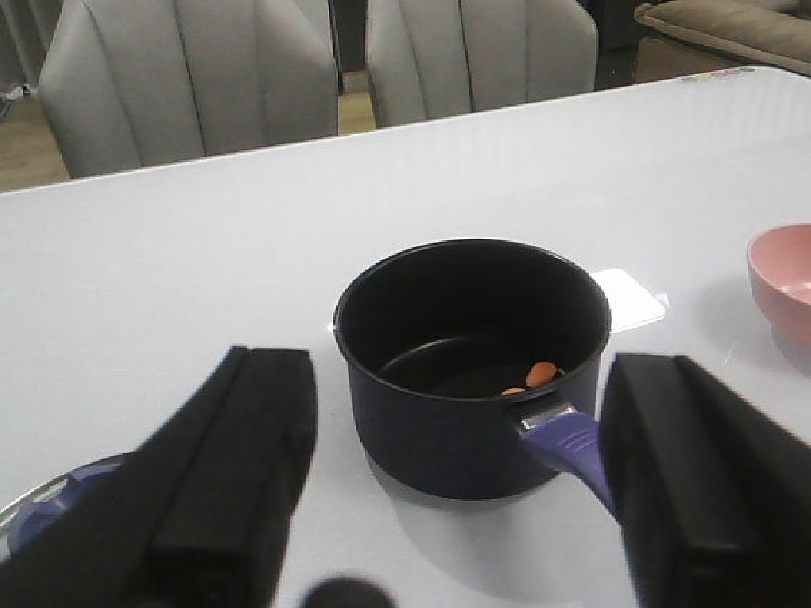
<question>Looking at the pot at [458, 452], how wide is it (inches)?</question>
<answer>5.5 in</answer>
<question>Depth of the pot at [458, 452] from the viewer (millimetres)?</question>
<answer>384 mm</answer>
